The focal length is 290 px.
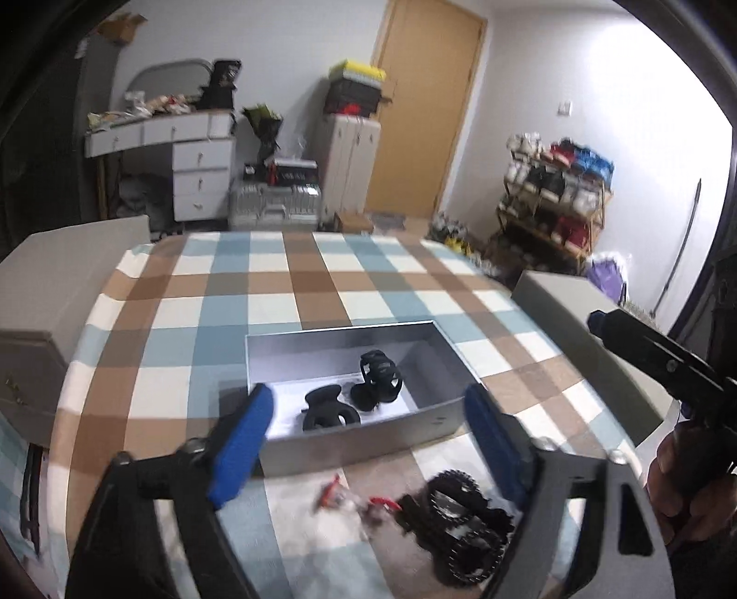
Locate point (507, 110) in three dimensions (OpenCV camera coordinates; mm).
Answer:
(1065, -1482, 1661)

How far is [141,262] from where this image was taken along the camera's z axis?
36.2 centimetres

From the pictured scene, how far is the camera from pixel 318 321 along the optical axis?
0.348 m

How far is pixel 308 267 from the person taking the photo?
0.455 meters

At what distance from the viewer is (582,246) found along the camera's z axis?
1137 mm

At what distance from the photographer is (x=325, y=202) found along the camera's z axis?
1587 millimetres

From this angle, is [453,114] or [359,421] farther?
[453,114]

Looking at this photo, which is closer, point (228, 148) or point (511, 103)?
point (228, 148)

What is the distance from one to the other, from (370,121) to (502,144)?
109.8cm

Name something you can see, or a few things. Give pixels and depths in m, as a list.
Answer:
- silver box (359, 442): 0.182 m
- rounded clip (329, 409): 0.208 m
- ribbed clip (379, 377): 0.237 m

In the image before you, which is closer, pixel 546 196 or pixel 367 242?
pixel 367 242

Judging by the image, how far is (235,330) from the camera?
0.301 meters

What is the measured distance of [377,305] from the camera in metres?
0.404

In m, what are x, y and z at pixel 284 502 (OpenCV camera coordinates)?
(-0.062, 0.147, 0.162)

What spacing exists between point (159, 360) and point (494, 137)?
2.435 meters

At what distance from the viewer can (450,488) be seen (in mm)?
172

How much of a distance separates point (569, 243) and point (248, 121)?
1980 millimetres

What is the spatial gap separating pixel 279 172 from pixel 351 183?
0.480 metres
